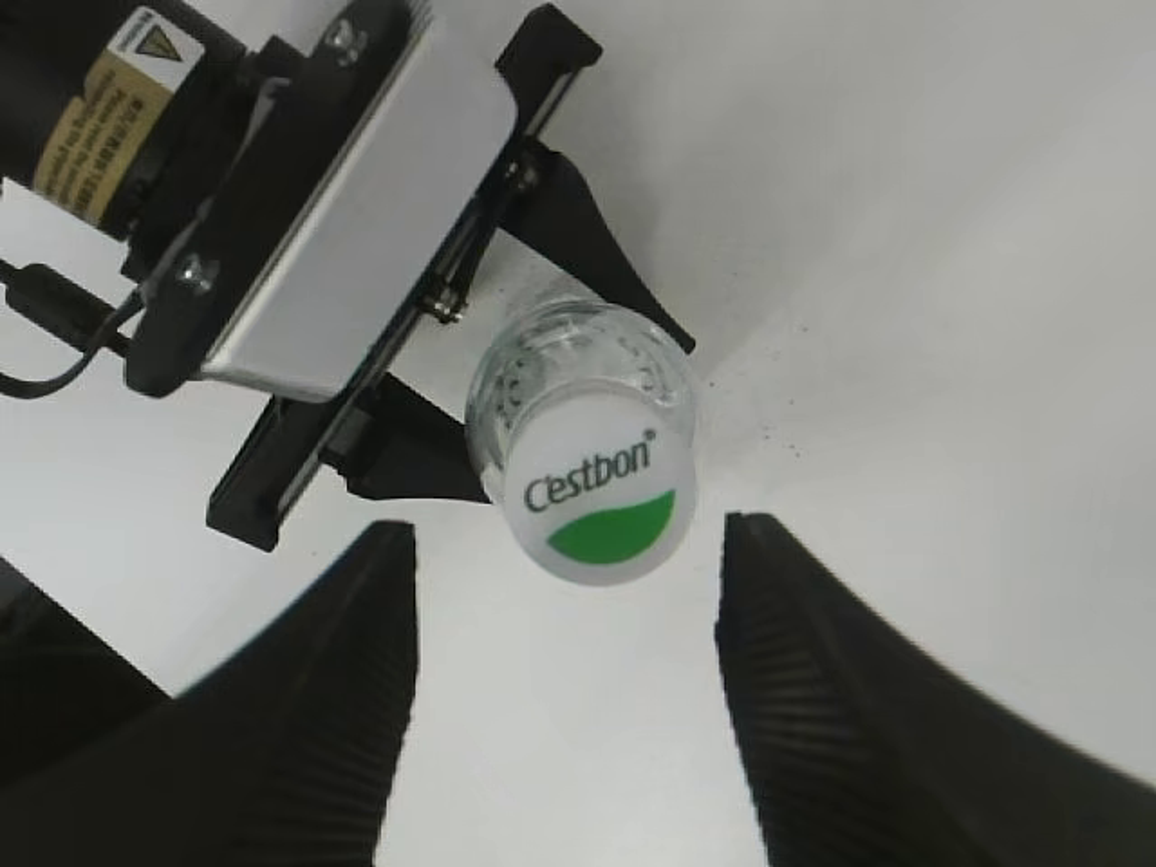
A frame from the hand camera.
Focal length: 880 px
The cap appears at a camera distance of 137 millimetres.
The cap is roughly 30 millimetres across.
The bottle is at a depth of 136 millimetres.
